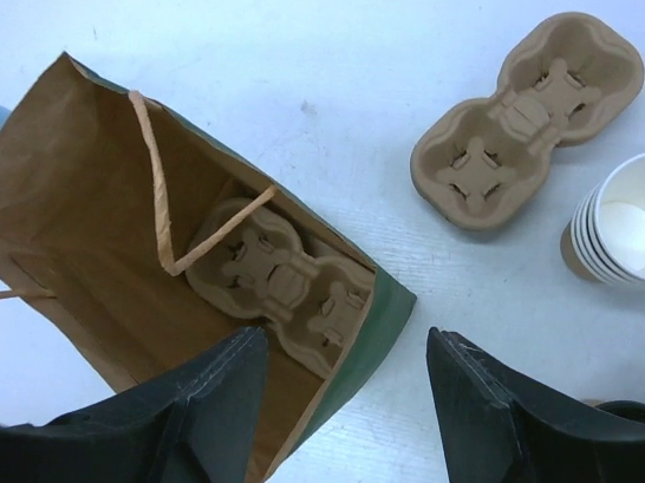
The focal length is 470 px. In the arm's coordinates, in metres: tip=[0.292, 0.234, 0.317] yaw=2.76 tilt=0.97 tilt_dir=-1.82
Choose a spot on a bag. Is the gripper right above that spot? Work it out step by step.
Bag: at (75, 208)
Spot straight below the gripper: (401, 301)
Error right in the image ≈ -0.197 m
Error up in the image ≈ 0.060 m
Image right, in the arm's axes = (cos(yaw), sin(yaw)) = (cos(2.76), sin(2.76)) = (-0.928, 0.372)
Image up, in the arm's axes = (-sin(yaw), cos(yaw)) = (-0.372, -0.928)
Move = error right * image right + error up * image up = -0.197 * (-0.928, 0.372) + 0.060 * (-0.372, -0.928) = (0.160, -0.129) m
New position = tip + move = (0.292, 0.234) + (0.160, -0.129) = (0.452, 0.105) m
Distance to move = sqrt(0.160^2 + (-0.129)^2) = 0.206 m
Lined up (within 0.02 m)? 0.206 >= 0.02, so no
